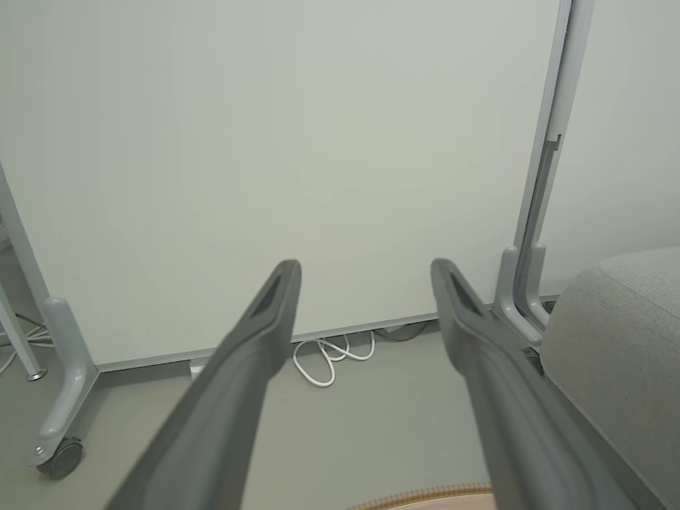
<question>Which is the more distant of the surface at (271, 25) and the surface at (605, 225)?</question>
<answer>The surface at (605, 225).</answer>
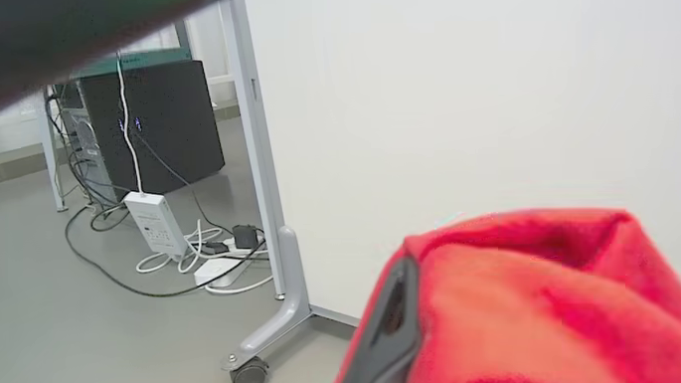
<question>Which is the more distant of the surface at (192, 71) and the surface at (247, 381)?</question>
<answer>The surface at (192, 71).</answer>
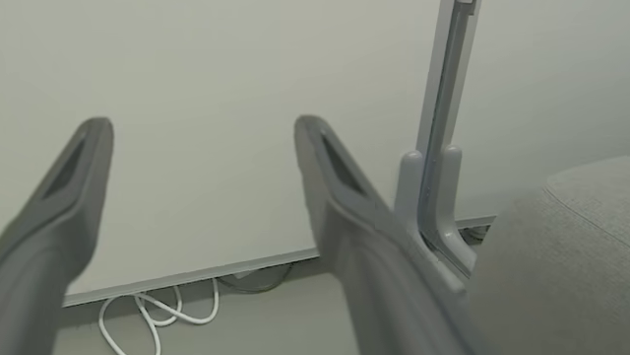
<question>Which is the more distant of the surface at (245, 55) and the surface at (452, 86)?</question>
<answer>The surface at (452, 86).</answer>
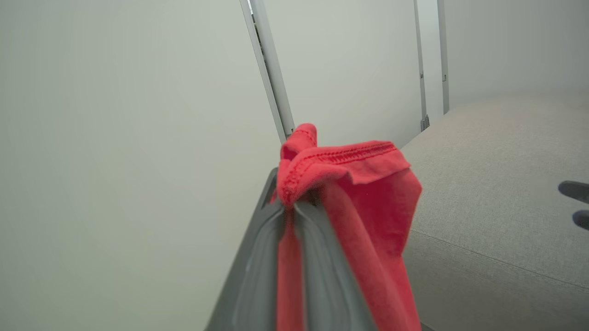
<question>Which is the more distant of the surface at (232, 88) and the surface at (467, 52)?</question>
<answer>The surface at (467, 52).</answer>
